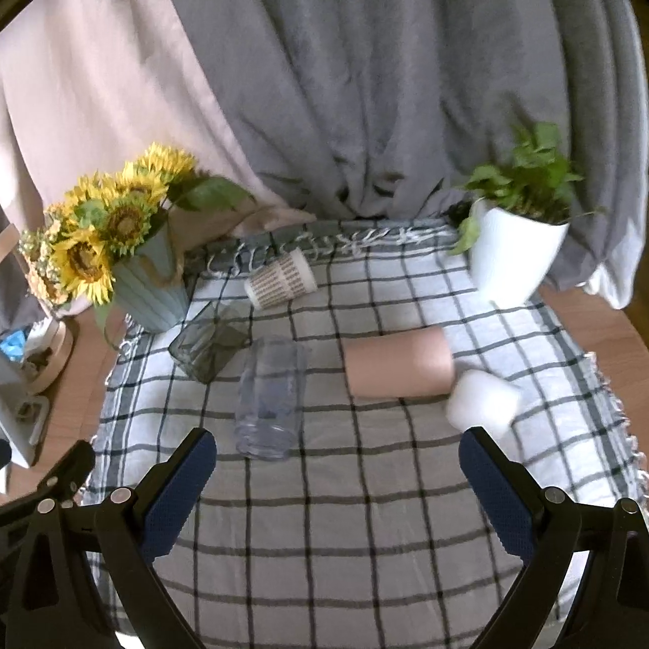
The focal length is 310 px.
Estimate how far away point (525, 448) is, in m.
0.280
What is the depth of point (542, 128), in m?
0.259
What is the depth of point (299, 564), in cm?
23.5
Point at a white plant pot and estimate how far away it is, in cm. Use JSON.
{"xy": [513, 251], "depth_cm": 33.7}
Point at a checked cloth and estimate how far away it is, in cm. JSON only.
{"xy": [364, 539], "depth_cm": 24.7}
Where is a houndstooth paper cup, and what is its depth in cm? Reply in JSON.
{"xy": [286, 278], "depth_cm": 41.9}
